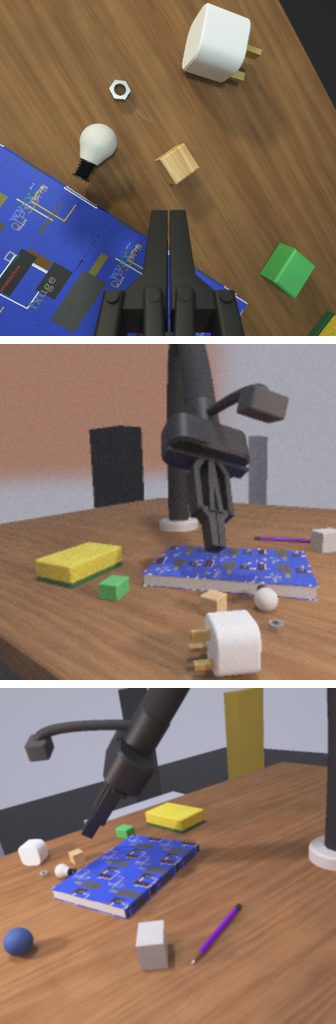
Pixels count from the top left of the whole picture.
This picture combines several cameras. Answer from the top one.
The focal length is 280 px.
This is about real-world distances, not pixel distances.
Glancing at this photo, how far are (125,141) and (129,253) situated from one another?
0.254ft

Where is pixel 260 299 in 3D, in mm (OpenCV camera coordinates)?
(74, 106, 222)

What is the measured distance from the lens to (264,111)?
0.227 meters

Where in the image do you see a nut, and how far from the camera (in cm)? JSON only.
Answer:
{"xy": [119, 85], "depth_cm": 19.2}

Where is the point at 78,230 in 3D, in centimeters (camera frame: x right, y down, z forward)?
(-5.6, 3.9, 17.1)

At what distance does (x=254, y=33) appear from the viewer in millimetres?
226

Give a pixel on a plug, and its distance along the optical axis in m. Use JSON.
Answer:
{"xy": [218, 44], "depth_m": 0.175}

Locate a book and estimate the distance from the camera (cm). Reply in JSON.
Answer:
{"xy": [19, 267], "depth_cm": 16.2}

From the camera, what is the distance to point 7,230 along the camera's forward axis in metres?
0.161

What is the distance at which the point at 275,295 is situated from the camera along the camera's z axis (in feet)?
0.740

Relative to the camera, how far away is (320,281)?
23.7 centimetres

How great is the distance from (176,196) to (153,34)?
0.121 meters

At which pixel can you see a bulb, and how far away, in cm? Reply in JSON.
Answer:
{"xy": [95, 149], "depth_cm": 17.0}

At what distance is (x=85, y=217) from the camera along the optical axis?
173 millimetres

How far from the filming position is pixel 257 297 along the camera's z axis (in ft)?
0.726

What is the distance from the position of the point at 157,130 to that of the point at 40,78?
86 mm

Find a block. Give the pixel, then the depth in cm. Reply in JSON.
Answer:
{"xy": [177, 164], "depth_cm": 18.5}

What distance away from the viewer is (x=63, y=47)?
0.615 ft
